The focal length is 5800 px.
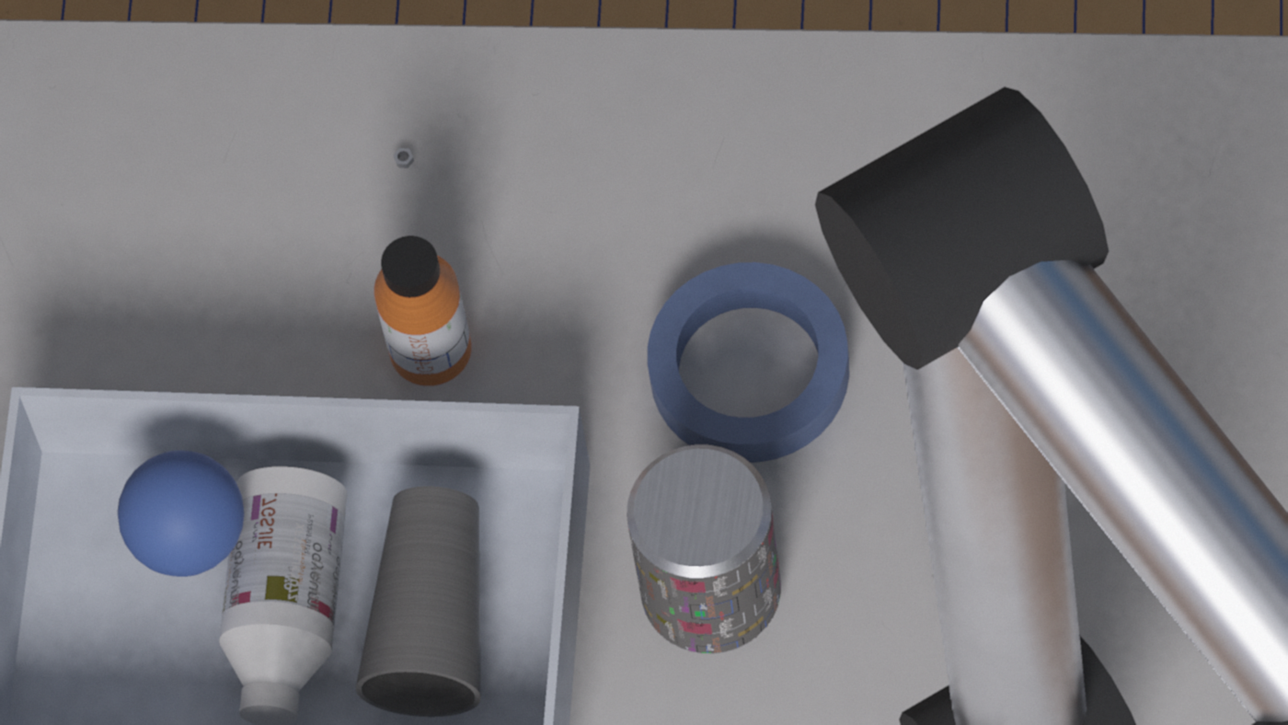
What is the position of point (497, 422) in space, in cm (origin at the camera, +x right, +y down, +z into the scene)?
(-7.7, 3.2, 303.6)

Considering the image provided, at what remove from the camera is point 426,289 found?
303.1 centimetres

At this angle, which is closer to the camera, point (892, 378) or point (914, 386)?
point (914, 386)

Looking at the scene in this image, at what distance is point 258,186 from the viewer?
10.416 ft

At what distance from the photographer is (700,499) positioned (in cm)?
295.5

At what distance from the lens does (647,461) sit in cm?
308.7

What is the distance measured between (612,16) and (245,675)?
41.41 inches

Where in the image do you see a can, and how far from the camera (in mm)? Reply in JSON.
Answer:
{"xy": [705, 548], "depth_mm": 2943}

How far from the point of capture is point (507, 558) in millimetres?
3066

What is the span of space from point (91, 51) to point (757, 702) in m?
0.542

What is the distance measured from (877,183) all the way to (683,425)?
0.719 metres

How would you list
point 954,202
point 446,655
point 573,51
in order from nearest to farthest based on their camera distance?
point 954,202, point 446,655, point 573,51

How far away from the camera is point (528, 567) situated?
3063 millimetres

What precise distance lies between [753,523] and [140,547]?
1.051 feet

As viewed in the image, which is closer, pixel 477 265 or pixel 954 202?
pixel 954 202

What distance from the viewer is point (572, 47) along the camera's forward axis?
3198mm

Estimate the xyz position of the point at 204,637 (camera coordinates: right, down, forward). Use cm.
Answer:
(-23.2, 14.5, 305.9)

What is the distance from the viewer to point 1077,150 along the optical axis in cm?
314.8
